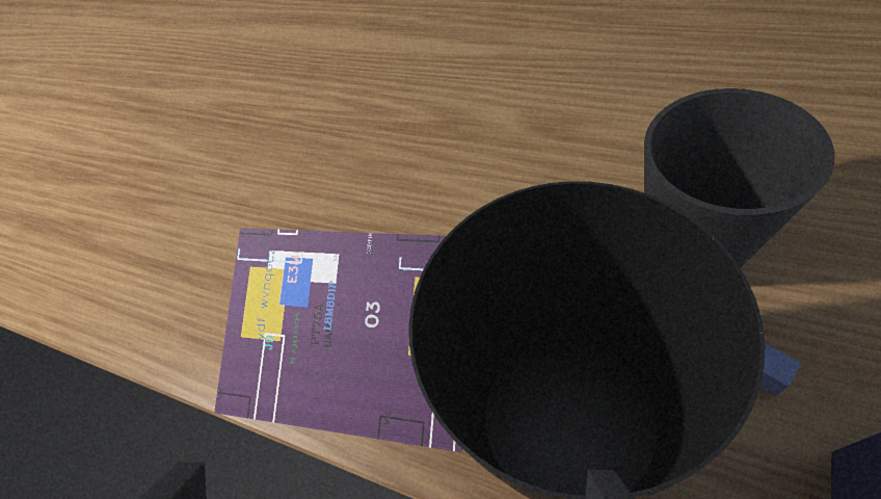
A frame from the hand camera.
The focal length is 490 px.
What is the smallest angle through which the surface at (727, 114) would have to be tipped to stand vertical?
8°
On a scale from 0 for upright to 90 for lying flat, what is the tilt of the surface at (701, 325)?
3°
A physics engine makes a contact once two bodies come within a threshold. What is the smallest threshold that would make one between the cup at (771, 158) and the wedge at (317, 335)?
9 cm
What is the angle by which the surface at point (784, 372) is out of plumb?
90°
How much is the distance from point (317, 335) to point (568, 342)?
15 cm
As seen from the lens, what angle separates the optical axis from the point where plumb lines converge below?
34°
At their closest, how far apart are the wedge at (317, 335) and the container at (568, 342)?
1 cm
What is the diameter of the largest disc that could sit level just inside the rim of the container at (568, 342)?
10 cm
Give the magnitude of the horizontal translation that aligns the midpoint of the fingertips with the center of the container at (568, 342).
7 cm
